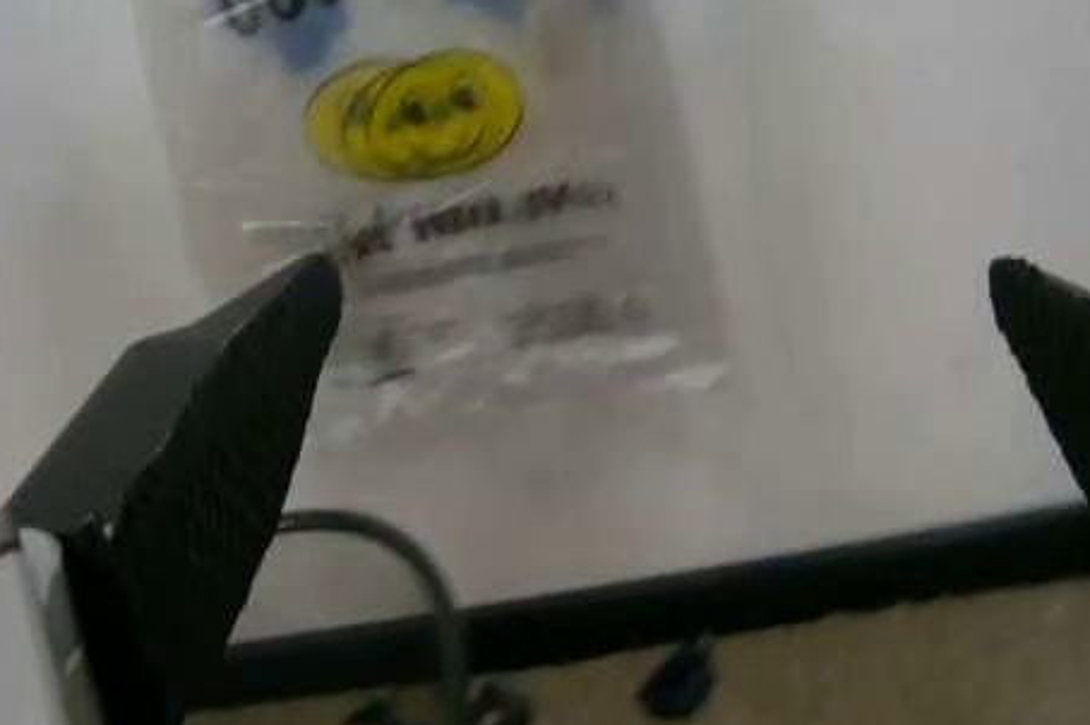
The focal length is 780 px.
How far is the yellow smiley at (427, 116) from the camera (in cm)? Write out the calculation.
Real span ≈ 14.4 cm
Edges: (309, 130), (521, 105)
Apparent span = sqrt((521 - 309)^2 + (130 - 105)^2) = 213 px
Distance from the camera = focal length * real span / apparent span = 780 * 14.4 / 213 = 52.7 cm
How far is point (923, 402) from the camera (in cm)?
55.6
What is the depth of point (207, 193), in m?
0.54
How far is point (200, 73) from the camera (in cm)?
51.3
